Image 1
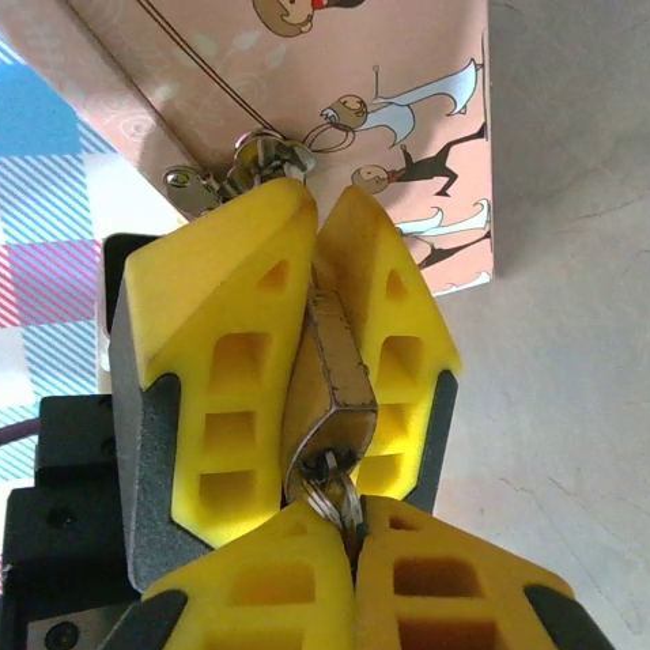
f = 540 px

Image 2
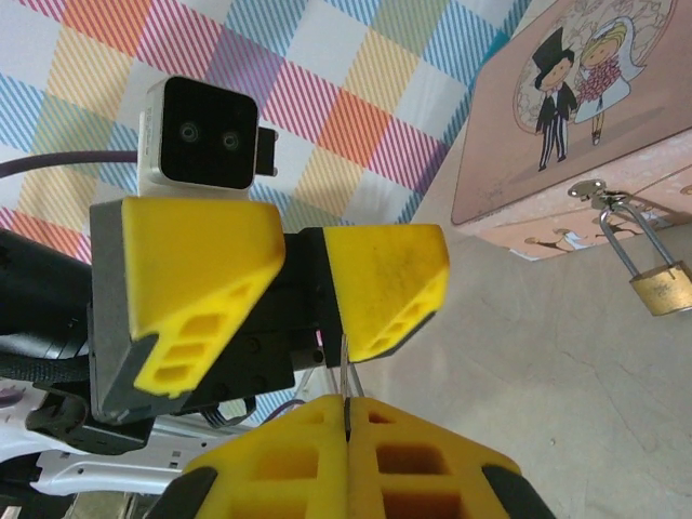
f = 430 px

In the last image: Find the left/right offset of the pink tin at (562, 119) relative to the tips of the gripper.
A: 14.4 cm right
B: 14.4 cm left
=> A
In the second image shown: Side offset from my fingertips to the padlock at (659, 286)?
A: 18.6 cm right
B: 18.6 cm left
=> A
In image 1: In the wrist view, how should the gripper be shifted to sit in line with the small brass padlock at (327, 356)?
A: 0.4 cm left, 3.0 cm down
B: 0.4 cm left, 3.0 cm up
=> B
